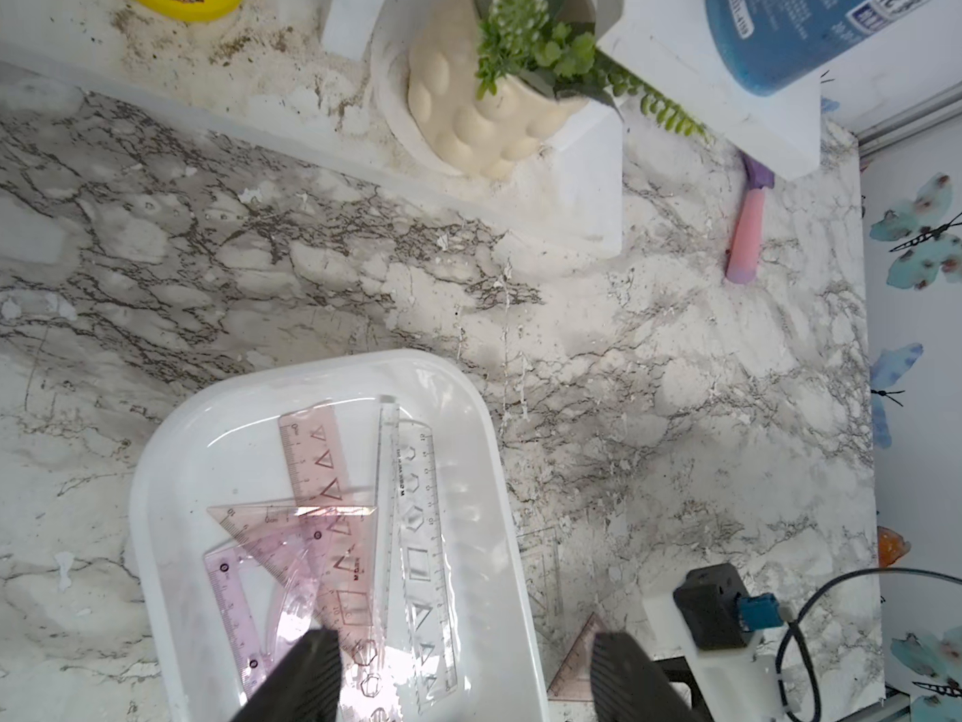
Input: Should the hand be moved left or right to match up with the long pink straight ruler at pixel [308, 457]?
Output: left
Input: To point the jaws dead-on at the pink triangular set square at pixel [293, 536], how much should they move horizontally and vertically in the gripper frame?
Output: left by 9.4 centimeters, down by 9.2 centimeters
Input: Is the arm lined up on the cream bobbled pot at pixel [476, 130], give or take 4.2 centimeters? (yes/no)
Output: no
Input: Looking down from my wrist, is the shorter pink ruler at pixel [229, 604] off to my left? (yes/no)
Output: yes
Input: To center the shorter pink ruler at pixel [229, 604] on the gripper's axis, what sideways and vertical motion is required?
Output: left by 12.1 centimeters, down by 11.0 centimeters
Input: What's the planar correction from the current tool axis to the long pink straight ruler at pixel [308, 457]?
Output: left by 8.8 centimeters, down by 6.0 centimeters
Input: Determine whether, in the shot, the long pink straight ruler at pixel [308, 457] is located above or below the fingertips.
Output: above
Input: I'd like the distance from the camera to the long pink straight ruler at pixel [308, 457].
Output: 26.0 centimeters
